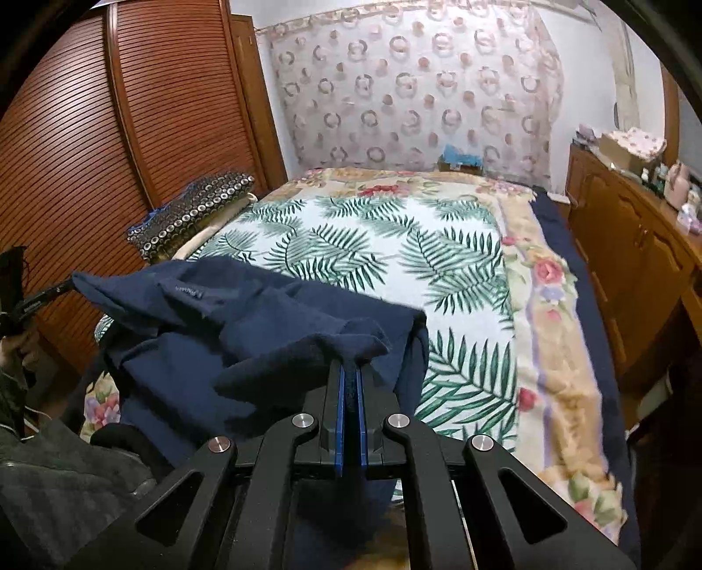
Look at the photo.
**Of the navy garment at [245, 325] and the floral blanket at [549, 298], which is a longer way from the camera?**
Looks like the floral blanket.

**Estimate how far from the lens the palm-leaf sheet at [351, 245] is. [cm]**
About 38.4 centimeters.

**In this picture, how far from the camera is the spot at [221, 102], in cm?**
That's 97.4 centimeters.

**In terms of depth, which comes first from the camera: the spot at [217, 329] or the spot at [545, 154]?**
The spot at [217, 329], it seems.

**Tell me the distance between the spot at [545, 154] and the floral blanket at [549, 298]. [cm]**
It's about 161.7 centimeters.

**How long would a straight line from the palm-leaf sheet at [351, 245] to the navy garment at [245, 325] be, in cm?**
My estimate is 24.9 centimeters.

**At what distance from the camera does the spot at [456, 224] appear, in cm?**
39.6 centimeters or so.

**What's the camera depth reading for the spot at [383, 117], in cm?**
About 177.8 centimeters.

